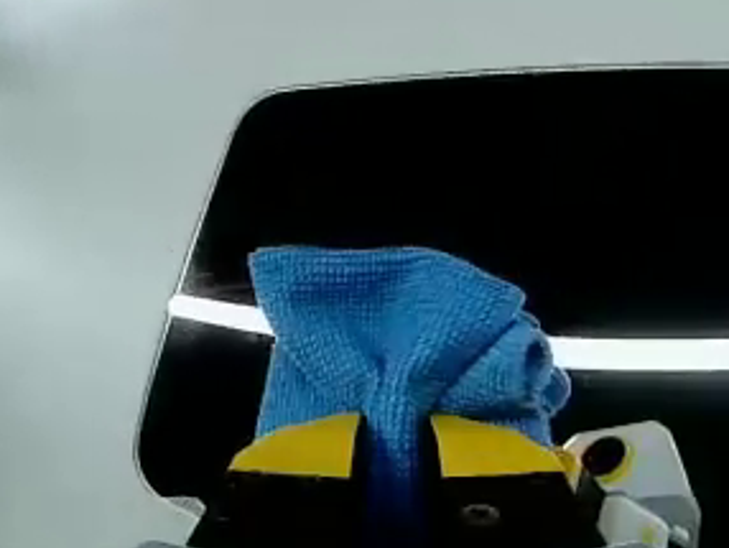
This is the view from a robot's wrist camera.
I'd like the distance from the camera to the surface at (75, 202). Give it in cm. 24 cm
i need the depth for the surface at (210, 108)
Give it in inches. 9 in
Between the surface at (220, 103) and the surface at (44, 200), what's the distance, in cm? 13 cm
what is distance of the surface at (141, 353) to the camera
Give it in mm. 189 mm
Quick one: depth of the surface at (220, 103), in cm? 22 cm
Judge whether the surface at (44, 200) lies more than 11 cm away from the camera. Yep
